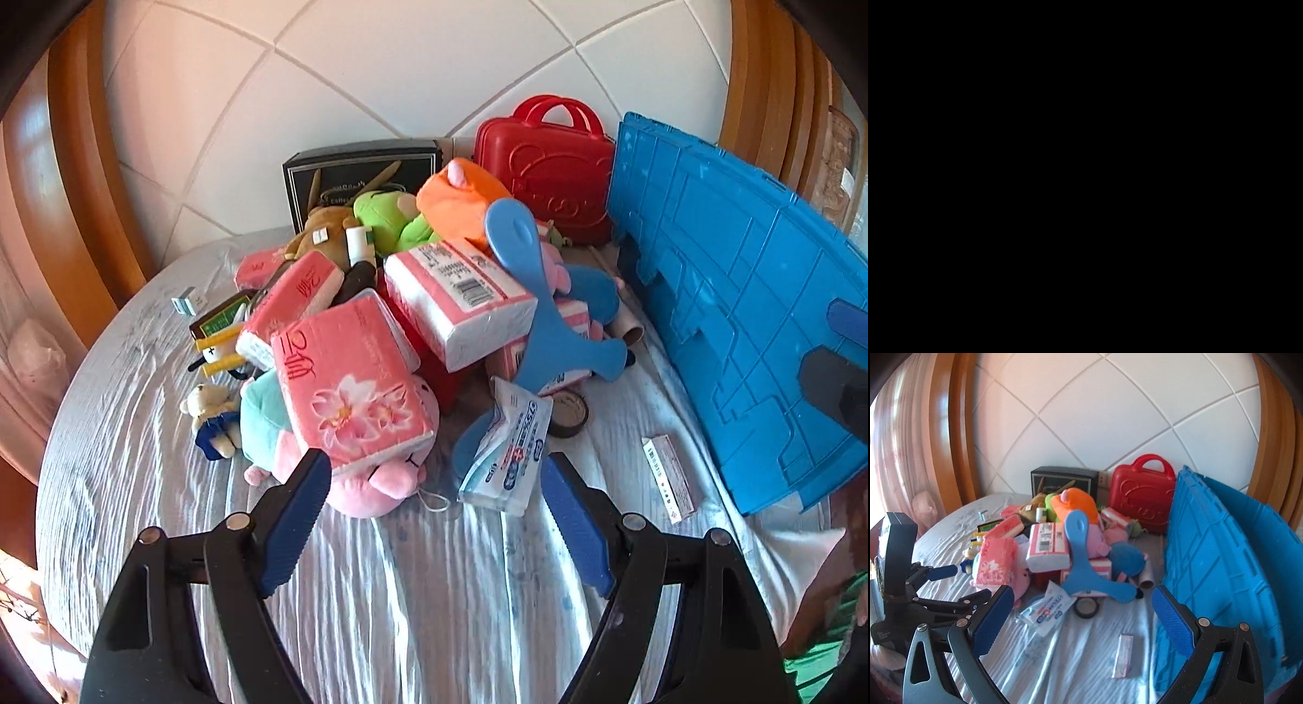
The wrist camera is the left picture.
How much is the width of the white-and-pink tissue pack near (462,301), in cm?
I'd say 9.0 cm.
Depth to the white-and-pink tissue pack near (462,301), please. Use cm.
24.4 cm or so.
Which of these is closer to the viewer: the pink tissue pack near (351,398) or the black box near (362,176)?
It looks like the pink tissue pack is nearer.
